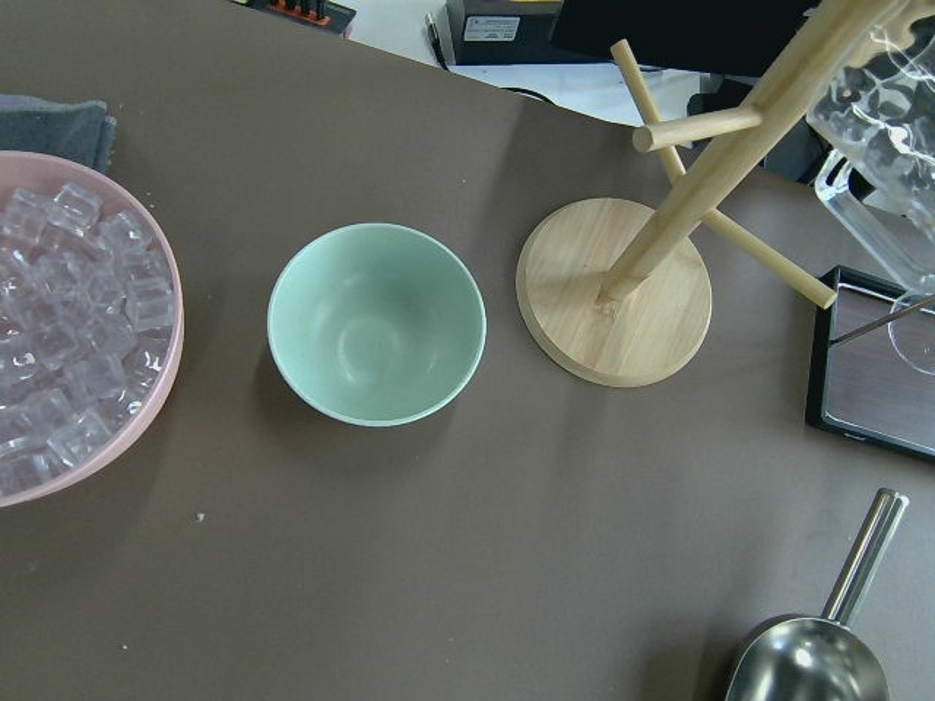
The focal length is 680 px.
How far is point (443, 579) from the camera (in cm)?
43.0
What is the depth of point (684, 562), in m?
0.456
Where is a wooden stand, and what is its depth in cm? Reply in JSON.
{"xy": [611, 276], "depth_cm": 47.7}
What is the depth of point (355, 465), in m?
0.445
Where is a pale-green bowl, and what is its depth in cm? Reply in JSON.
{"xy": [377, 320], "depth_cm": 46.7}
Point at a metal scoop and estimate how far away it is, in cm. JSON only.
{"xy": [807, 657], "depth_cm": 42.1}
